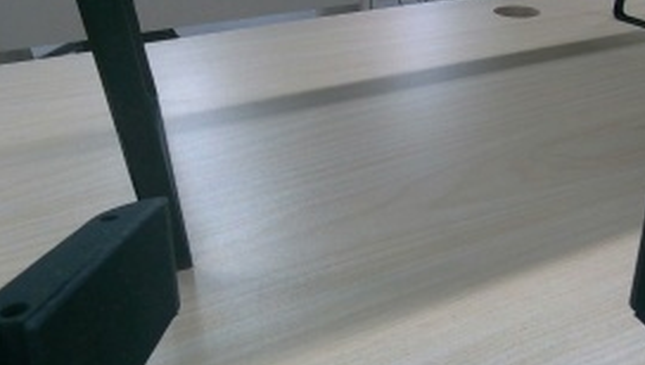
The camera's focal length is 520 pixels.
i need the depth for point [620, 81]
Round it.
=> about 0.41 m
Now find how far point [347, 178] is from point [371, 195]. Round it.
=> about 0.02 m
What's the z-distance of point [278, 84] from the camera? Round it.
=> about 0.44 m
